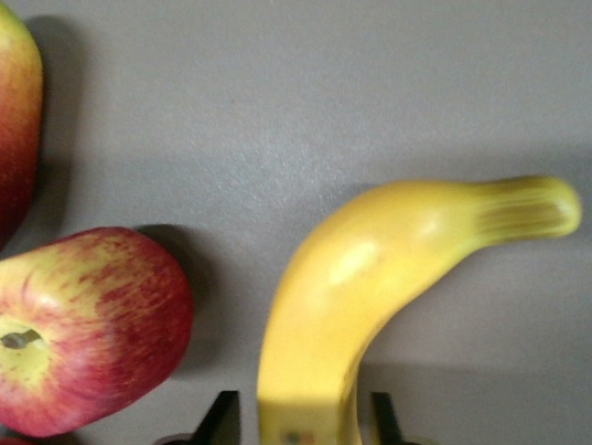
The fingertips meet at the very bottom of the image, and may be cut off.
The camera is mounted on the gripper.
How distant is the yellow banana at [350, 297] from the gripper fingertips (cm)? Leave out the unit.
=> 6.7
